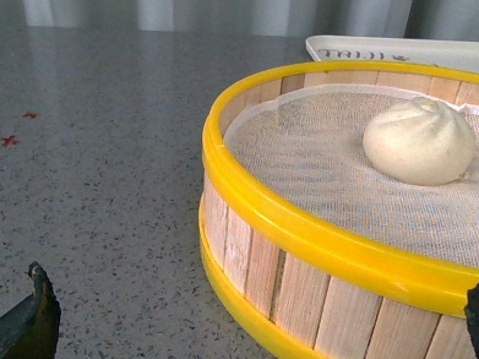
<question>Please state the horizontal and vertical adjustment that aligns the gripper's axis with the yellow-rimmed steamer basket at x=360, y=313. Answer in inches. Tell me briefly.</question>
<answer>Move 1.6 inches right and 1.7 inches down.</answer>
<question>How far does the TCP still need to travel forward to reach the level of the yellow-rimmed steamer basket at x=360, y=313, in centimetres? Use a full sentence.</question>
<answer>The gripper's remaining advance to be level with the yellow-rimmed steamer basket at x=360, y=313 is 4.4 centimetres.</answer>
